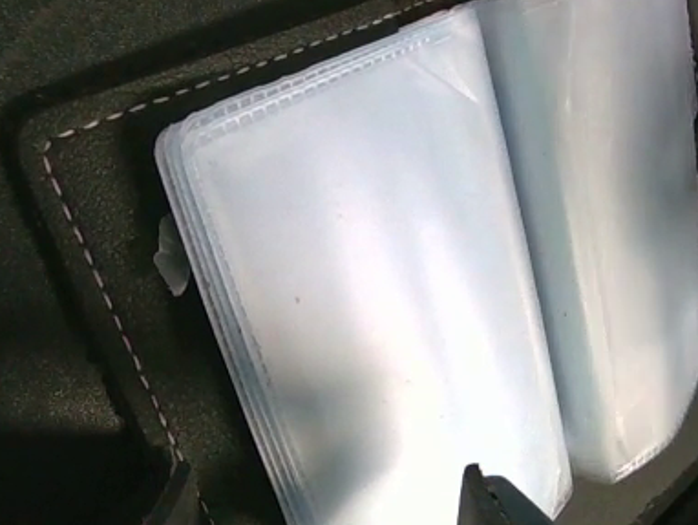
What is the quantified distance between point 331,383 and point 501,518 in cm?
3.1

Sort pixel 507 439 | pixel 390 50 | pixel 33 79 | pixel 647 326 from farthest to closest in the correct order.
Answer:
1. pixel 647 326
2. pixel 507 439
3. pixel 390 50
4. pixel 33 79

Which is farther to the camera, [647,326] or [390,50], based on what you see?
[647,326]

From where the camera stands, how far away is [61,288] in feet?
0.278

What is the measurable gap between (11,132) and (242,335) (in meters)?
0.036

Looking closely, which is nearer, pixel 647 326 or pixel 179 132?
pixel 179 132

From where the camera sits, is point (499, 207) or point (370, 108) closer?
point (370, 108)

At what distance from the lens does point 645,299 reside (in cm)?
15.0

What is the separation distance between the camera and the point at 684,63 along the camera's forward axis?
0.152 m

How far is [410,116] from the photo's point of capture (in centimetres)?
10.4

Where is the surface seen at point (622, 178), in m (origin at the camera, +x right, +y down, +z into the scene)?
(0.052, -0.016, 0.138)

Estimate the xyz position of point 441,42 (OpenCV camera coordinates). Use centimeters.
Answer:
(1.4, -3.2, 10.7)

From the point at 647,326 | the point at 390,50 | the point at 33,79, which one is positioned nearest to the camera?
the point at 33,79

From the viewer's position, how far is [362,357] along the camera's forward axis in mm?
102

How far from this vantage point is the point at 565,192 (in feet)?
0.417

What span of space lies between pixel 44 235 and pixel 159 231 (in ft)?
0.048

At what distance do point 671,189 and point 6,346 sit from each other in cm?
13.2

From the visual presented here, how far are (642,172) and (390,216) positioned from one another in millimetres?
68

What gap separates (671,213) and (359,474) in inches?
3.66

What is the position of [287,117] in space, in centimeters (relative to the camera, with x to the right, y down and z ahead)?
(-0.8, -1.8, 9.0)

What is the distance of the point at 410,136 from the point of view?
0.104 m

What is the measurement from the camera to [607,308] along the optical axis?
14.0 centimetres

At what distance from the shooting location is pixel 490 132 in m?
0.117
